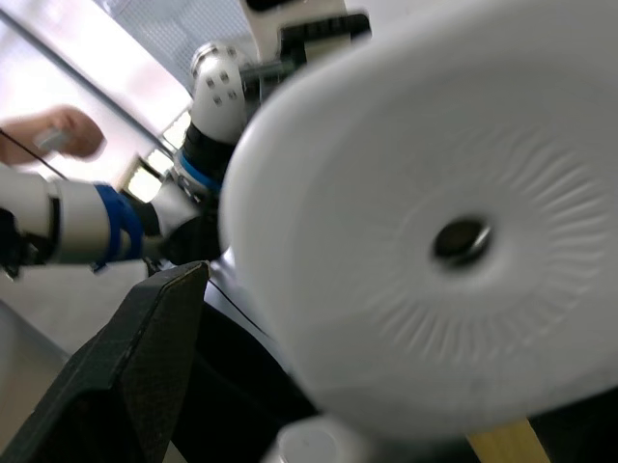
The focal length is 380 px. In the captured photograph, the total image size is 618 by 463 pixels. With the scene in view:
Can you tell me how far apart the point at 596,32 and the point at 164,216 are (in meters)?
0.30

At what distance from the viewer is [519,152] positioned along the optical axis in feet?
0.26

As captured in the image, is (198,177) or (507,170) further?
(198,177)

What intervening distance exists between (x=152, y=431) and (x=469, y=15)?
0.325ft

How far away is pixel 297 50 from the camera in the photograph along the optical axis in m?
0.16

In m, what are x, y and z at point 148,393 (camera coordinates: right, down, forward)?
(-0.029, 0.029, 0.068)

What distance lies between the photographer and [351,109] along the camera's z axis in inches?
2.88

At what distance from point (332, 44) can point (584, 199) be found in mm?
119

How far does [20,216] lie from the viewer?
240mm

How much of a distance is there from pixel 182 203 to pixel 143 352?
26.1cm

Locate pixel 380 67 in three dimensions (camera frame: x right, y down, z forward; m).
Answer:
(0.014, -0.032, 0.072)

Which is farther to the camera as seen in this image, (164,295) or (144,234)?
(144,234)

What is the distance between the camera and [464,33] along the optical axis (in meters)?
0.07

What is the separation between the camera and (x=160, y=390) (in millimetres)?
72

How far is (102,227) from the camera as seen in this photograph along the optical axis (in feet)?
0.91

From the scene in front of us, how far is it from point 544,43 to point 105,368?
9.9 centimetres

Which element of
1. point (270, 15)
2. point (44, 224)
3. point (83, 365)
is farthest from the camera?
point (44, 224)

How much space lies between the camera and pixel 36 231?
24.8 cm

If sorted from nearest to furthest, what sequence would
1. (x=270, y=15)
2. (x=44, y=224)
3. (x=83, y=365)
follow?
1. (x=83, y=365)
2. (x=270, y=15)
3. (x=44, y=224)

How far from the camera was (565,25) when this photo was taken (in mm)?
71

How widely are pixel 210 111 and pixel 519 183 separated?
234mm

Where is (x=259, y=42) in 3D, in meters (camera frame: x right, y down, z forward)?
(-0.024, -0.092, 0.179)
